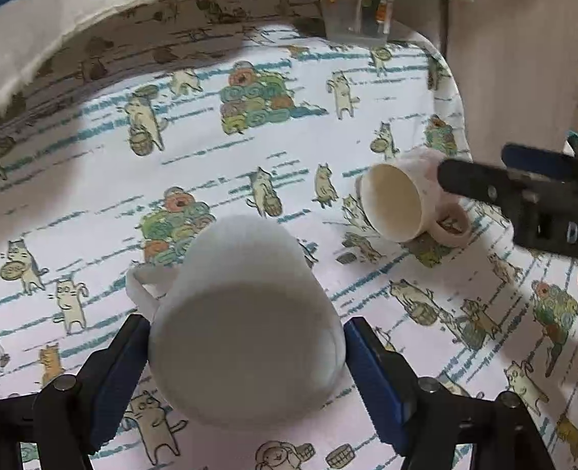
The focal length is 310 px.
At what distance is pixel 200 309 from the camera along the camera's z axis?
0.315 feet

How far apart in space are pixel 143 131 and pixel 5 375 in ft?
0.796

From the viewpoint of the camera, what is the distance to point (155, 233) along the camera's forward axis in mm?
258

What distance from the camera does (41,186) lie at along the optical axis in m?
0.186

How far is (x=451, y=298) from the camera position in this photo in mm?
234

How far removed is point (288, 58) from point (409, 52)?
18.7 centimetres

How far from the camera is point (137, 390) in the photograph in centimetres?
17.5

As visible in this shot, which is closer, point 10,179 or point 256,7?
point 10,179

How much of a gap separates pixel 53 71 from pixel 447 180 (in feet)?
1.211

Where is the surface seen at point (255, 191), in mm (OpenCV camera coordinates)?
(-31, -42, 297)

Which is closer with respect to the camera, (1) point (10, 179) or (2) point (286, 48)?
(1) point (10, 179)

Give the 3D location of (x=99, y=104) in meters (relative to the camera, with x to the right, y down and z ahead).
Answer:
(-0.138, -0.100, 0.189)

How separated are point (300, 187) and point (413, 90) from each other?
20.5 cm

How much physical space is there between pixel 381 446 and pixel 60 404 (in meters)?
0.169

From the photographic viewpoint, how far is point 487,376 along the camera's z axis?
17.5cm

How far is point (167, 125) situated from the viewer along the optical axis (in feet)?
0.742

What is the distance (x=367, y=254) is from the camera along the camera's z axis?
0.901ft

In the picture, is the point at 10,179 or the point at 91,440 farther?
the point at 10,179

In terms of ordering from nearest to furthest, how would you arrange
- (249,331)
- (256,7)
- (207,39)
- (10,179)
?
(249,331) < (10,179) < (207,39) < (256,7)

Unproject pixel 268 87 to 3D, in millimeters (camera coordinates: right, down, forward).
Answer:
(-15, -132, 258)

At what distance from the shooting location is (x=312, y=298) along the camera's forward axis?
0.100m

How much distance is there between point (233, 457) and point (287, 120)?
27.4 cm

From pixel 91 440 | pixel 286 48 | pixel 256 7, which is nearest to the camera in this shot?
pixel 91 440
